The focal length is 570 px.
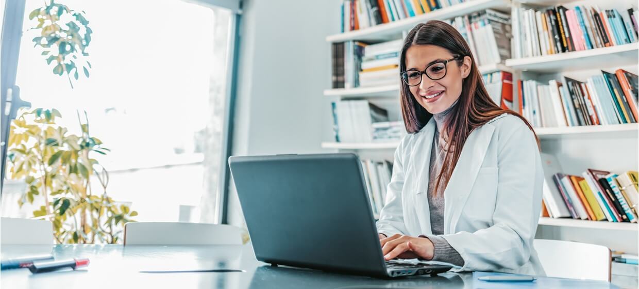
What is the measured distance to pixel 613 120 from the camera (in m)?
2.09

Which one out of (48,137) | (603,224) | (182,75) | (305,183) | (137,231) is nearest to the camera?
(305,183)

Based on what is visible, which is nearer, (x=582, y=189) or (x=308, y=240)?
(x=308, y=240)

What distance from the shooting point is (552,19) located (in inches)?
88.7

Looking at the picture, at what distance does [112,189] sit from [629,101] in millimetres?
2238

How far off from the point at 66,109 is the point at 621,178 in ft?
7.54

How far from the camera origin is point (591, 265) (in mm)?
1442

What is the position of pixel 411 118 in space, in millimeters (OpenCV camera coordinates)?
(261, -72, 1610)

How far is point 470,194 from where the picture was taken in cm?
132

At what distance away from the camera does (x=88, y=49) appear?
2.60m

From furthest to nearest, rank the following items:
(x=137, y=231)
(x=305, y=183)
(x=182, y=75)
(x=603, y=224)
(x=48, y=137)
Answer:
1. (x=182, y=75)
2. (x=48, y=137)
3. (x=603, y=224)
4. (x=137, y=231)
5. (x=305, y=183)

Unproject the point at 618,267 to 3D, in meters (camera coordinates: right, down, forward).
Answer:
(1.08, 0.44, 2.05)

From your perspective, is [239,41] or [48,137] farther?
[239,41]

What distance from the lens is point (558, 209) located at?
2.18 metres

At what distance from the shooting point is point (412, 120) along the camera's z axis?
1.61 metres

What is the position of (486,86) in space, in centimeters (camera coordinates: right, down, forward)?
(71, -25, 241)

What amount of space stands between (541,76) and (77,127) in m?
2.09

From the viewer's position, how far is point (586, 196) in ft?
7.03

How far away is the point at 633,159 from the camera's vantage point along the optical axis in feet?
7.19

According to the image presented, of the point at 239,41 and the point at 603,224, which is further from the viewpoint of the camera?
the point at 239,41

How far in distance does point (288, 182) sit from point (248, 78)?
214 cm

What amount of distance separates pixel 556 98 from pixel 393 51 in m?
0.92

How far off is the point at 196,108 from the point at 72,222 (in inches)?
33.0
